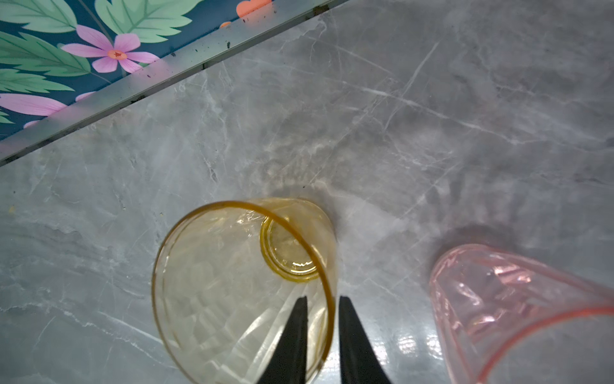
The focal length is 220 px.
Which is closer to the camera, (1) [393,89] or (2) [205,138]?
(1) [393,89]

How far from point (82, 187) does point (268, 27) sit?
0.239m

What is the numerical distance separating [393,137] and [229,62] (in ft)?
0.481

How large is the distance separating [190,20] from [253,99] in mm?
86

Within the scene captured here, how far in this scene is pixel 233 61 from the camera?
7.09 inches

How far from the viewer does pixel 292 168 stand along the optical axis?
0.176 m

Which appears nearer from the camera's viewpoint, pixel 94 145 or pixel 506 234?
pixel 506 234

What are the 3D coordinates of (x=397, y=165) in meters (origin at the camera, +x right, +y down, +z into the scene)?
(0.057, -0.014, 0.161)

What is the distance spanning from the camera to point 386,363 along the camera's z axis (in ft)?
0.564

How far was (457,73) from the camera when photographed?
150 mm

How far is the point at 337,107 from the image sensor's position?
167 millimetres

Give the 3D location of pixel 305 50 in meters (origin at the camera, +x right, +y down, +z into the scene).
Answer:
(-0.012, -0.099, 0.168)

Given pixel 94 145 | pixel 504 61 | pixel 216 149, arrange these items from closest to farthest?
pixel 504 61, pixel 216 149, pixel 94 145

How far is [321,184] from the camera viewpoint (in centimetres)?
17.3

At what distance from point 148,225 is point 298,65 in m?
0.198

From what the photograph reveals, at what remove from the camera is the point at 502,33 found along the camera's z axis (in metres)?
0.143

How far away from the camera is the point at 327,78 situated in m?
0.167
